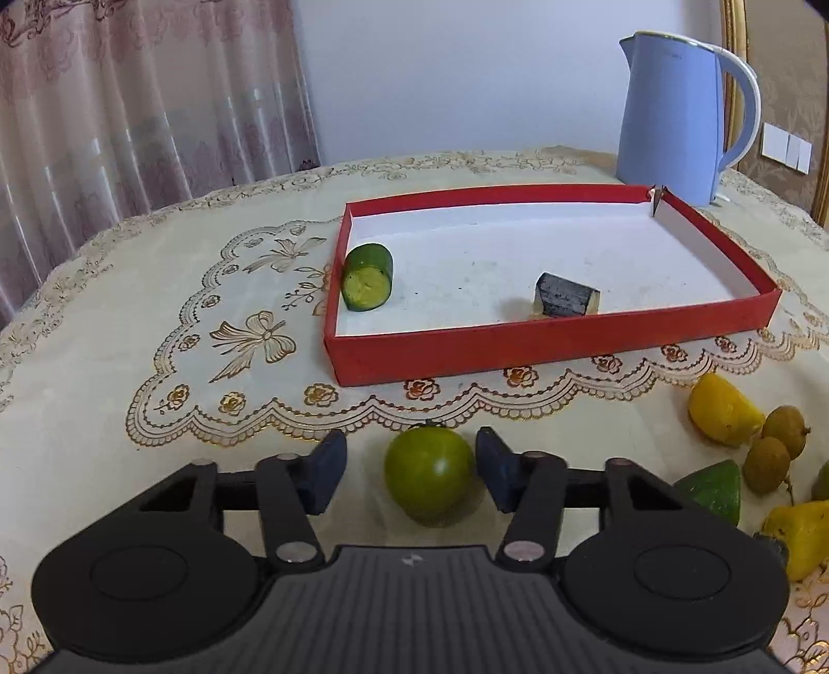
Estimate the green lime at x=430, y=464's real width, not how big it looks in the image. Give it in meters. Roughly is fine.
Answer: 0.03
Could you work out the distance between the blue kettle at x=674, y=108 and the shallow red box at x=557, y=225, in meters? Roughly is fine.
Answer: 0.26
